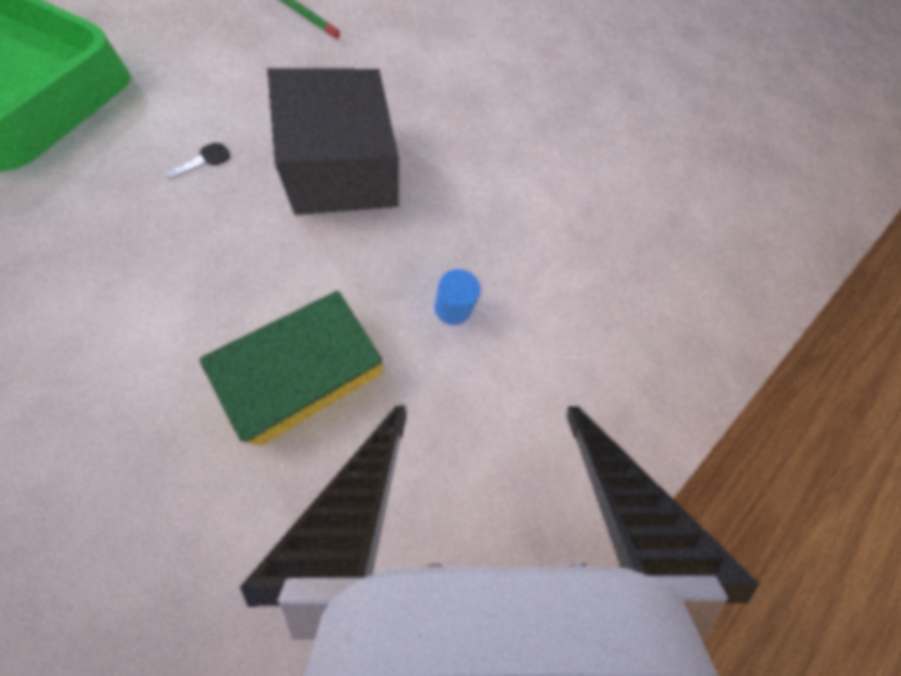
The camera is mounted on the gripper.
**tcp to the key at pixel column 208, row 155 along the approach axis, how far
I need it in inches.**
8.5in

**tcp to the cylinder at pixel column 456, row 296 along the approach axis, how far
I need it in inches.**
4.7in

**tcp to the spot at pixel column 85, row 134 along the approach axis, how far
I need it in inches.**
8.5in

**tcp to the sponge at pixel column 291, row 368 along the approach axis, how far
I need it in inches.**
2.7in

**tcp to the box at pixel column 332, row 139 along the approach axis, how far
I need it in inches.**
6.9in

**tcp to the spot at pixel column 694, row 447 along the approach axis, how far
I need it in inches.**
3.7in

